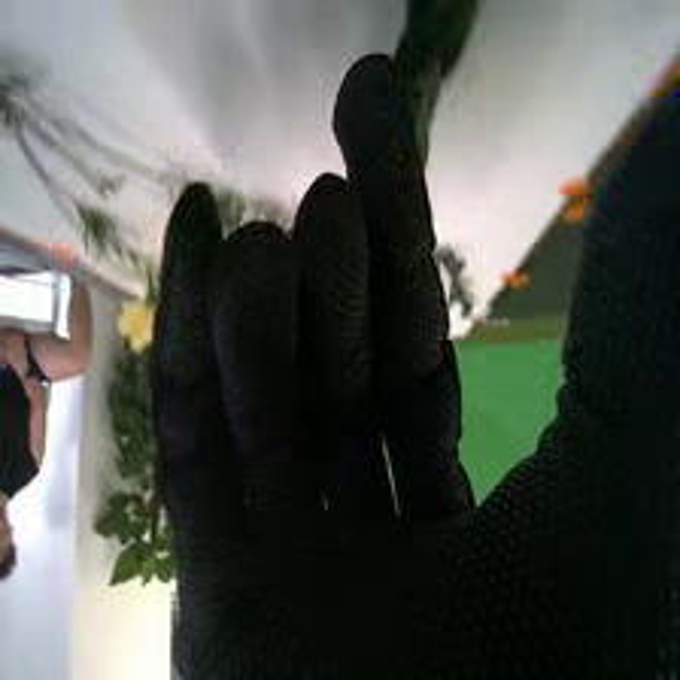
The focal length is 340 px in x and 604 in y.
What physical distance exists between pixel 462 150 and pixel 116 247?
0.200m

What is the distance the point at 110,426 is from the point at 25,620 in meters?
0.792

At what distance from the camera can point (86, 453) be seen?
2328mm

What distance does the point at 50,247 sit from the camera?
200mm

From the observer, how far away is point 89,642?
2205mm

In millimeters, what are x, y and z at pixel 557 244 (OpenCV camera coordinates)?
(143, -35, 227)

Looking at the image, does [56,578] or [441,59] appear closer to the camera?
[441,59]

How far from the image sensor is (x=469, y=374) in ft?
1.801

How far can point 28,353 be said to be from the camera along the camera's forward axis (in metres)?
1.875

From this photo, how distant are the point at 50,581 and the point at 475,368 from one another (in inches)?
109.92

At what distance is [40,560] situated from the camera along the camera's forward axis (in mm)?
2199

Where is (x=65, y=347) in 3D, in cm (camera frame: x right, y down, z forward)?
(-164.5, 3.3, 201.0)

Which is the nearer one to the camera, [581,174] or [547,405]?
[581,174]

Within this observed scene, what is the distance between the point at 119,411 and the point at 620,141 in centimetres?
300.6

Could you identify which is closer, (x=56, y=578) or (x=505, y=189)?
(x=505, y=189)

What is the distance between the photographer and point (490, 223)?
20.3 centimetres

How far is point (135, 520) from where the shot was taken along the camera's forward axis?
2478mm
